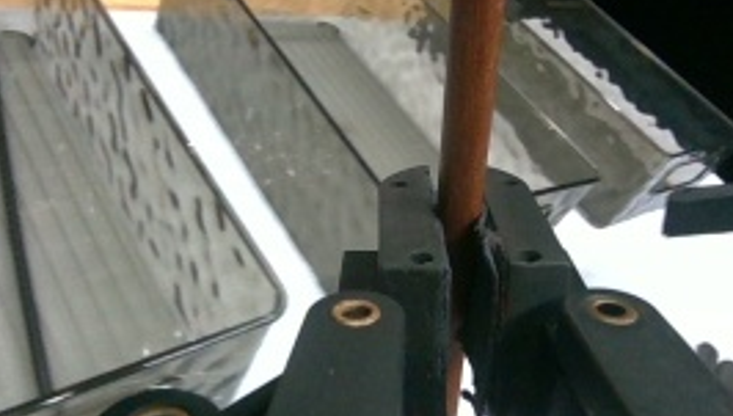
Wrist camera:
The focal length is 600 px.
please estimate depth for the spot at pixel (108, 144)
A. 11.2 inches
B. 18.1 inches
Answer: A
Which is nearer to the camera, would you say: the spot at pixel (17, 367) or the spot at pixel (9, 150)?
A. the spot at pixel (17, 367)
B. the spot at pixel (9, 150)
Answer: A
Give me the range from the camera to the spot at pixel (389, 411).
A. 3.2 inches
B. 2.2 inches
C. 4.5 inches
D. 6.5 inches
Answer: B
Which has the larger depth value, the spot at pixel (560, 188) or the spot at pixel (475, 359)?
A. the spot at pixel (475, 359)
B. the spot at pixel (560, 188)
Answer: B
